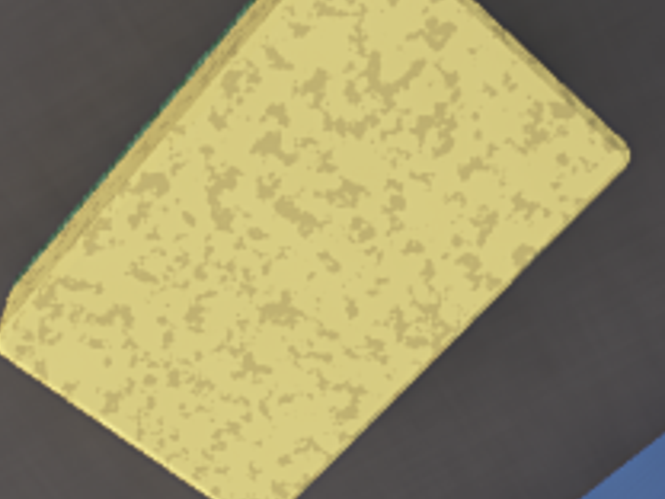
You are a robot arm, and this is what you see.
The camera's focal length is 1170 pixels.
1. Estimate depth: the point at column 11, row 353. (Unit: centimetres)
22.8 cm
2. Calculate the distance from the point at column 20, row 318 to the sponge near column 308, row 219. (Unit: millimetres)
60 mm
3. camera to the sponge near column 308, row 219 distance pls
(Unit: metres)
0.225 m
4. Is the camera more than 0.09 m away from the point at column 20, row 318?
yep
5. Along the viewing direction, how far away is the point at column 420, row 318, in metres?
0.236 m
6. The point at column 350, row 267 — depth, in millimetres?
230 mm
